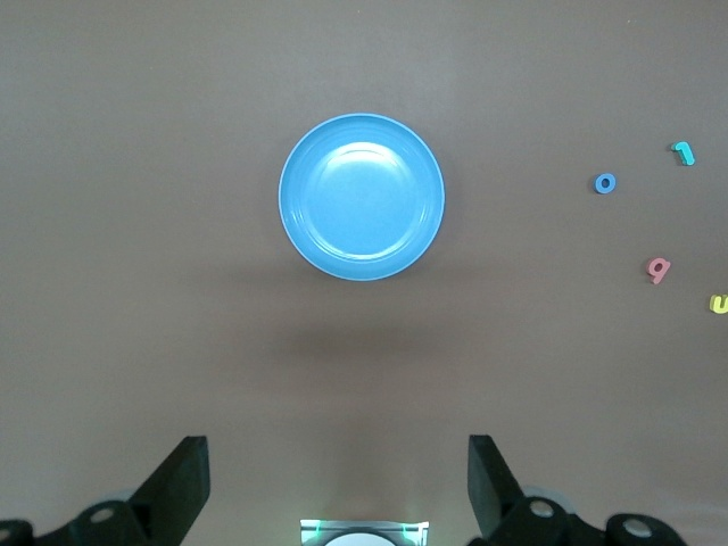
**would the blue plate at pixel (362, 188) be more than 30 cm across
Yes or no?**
No

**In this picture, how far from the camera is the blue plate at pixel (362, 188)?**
It's about 54.2 cm away.

